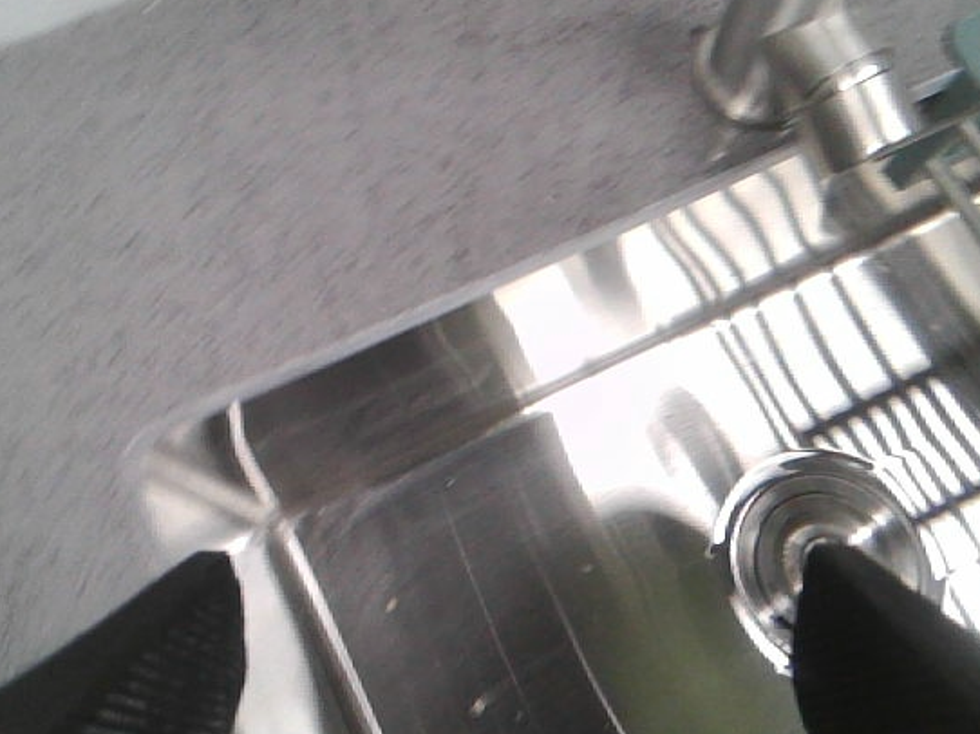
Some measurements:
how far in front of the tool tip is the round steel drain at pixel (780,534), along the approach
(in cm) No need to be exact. 34
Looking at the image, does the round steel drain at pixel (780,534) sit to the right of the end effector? Yes
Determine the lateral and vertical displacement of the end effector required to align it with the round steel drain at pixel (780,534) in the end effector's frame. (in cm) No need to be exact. right: 15, then down: 19
